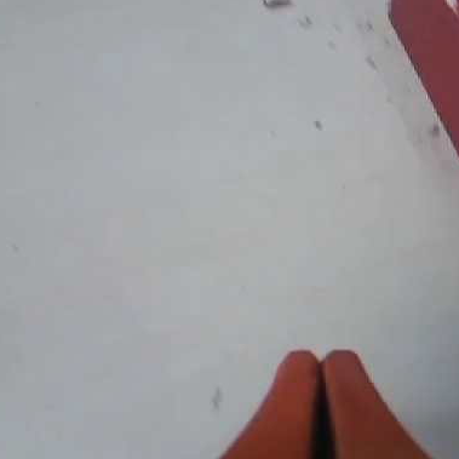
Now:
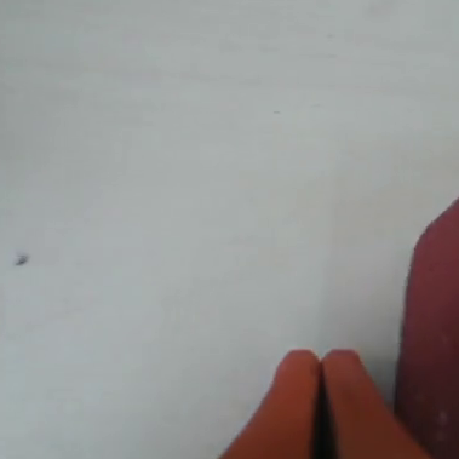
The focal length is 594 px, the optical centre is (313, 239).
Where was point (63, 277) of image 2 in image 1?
out of view
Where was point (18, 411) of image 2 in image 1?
out of view
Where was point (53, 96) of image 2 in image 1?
out of view
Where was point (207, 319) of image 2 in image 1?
out of view
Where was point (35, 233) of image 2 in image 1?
out of view
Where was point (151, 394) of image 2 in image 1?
out of view
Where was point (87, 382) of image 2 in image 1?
out of view
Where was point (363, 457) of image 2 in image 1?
on the gripper
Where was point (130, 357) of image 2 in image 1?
out of view
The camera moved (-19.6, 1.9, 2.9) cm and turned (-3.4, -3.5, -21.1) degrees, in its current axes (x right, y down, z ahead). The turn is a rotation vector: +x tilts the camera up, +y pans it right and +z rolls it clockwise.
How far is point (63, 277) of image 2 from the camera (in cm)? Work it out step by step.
Same point in image 1: out of view, so can't triangulate
Depth ≈ 15.3 cm
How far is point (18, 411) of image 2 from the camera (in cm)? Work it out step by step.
Same point in image 1: out of view, so can't triangulate
Depth ≈ 14.2 cm
